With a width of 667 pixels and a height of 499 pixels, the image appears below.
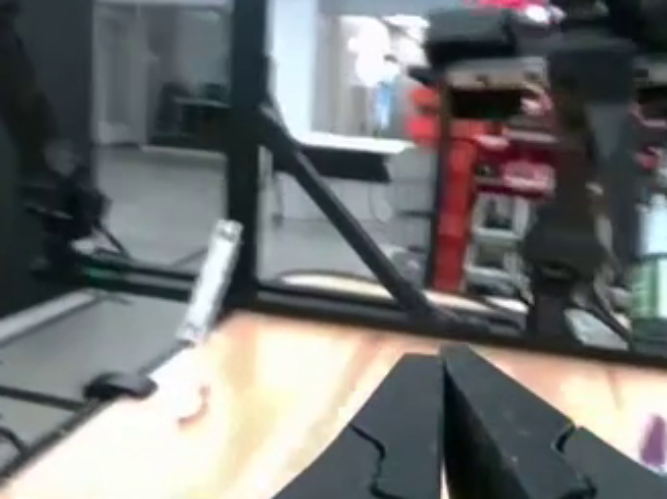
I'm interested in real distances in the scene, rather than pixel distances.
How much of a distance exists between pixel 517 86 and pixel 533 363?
0.48 metres

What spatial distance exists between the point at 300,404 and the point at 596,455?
1.696ft

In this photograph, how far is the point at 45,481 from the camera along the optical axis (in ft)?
1.46

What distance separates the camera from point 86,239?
0.84m

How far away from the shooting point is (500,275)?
7.526 ft

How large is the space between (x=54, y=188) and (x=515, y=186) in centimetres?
173.2

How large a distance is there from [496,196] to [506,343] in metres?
1.66

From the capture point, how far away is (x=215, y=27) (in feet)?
15.67

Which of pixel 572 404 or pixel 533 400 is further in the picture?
pixel 572 404

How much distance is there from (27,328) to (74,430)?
2551 mm

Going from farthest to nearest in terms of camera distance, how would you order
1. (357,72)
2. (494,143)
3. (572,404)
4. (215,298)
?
(357,72), (494,143), (215,298), (572,404)

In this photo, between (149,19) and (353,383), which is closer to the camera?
(353,383)

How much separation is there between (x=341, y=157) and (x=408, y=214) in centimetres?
97.8

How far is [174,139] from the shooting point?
4.93m

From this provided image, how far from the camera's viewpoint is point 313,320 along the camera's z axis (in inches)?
30.29

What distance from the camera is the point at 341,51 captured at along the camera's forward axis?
4751mm

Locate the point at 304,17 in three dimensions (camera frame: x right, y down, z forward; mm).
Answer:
(-194, -1654, 4734)

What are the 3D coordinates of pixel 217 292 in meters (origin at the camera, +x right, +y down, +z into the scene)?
(-0.125, 0.047, 0.729)

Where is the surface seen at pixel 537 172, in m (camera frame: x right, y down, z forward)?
(0.696, -0.263, 2.211)

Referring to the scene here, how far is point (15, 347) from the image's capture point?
2.62 m

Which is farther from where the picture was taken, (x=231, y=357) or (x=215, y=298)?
(x=215, y=298)

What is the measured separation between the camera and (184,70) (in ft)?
15.93

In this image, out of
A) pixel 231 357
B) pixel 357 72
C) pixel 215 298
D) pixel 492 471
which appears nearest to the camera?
pixel 492 471
